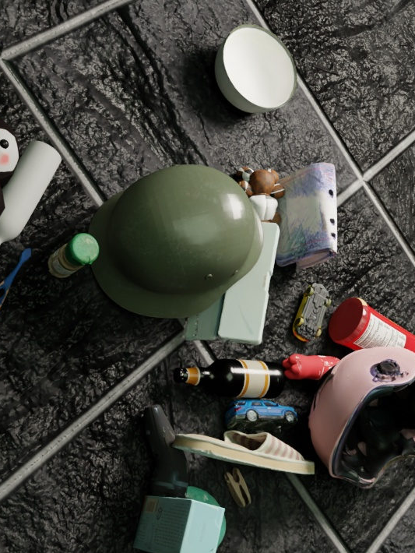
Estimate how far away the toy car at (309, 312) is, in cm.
123.5
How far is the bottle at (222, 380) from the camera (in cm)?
111.1
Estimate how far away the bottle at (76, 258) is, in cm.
99.5
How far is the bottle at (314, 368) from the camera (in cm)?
121.4
